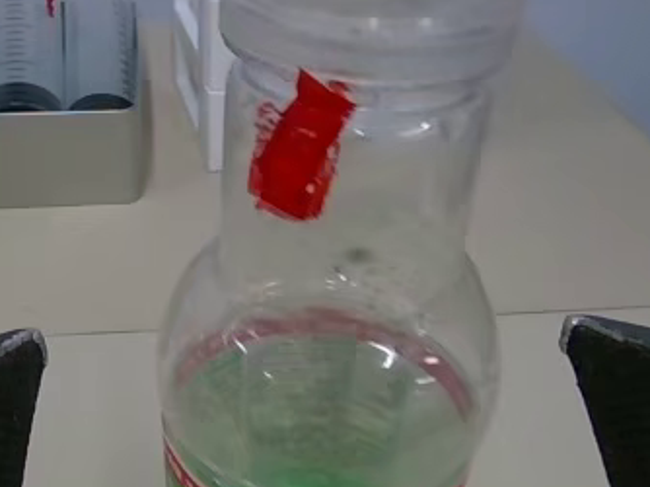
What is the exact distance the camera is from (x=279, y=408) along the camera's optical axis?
0.418 feet

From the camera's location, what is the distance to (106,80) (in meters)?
0.399

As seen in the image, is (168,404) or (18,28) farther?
(18,28)

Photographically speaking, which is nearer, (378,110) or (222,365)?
(378,110)

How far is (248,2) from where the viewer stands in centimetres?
9.0

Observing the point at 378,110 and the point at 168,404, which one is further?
the point at 168,404

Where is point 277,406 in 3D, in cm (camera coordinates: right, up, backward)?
(-0.8, -2.7, -12.8)

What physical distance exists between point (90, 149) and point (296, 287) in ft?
0.915

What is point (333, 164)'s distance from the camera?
3.96 inches

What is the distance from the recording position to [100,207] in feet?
1.264

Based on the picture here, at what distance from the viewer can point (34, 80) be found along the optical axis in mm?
388

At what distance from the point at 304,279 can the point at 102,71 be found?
1.056ft

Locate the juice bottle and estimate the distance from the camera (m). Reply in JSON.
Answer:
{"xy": [322, 474], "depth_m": 0.127}

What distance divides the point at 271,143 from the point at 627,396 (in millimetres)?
53

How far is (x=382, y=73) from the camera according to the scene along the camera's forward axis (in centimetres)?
9.0

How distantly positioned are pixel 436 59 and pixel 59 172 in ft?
1.043

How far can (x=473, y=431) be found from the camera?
13.5 centimetres

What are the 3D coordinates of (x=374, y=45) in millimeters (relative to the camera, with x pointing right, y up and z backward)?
(5, 22, -88)
